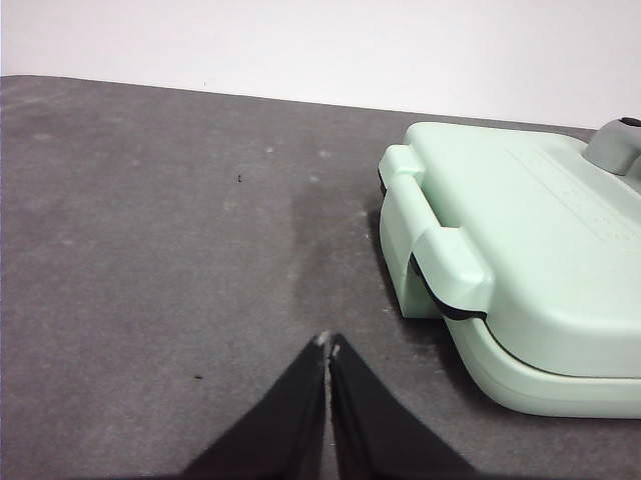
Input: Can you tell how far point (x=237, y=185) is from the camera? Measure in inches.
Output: Its depth is about 17 inches.
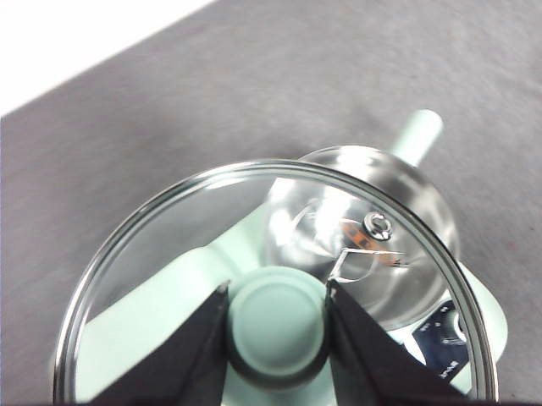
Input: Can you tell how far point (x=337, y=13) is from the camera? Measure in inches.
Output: Its depth is about 23 inches.
